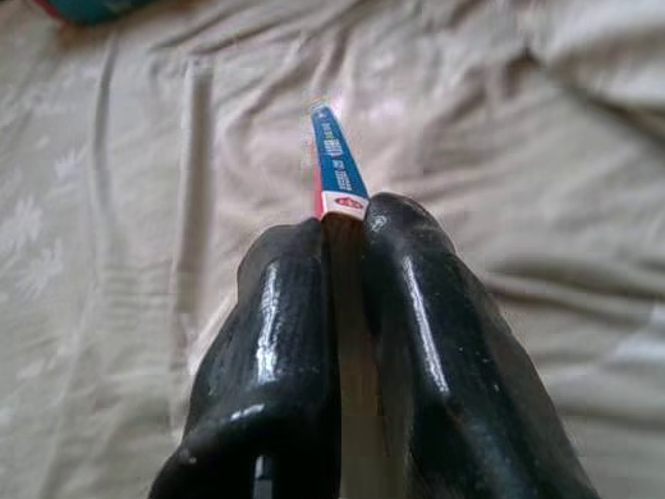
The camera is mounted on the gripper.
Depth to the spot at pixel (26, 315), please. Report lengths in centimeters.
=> It's 48.3cm away.
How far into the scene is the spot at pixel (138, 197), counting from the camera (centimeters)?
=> That's 52.2cm.
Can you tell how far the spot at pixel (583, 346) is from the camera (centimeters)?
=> That's 26.4cm.
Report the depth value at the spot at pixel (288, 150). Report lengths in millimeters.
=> I'd say 470mm.
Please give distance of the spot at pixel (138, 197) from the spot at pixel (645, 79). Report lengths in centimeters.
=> My estimate is 44.9cm.
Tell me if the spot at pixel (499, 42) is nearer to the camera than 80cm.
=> Yep
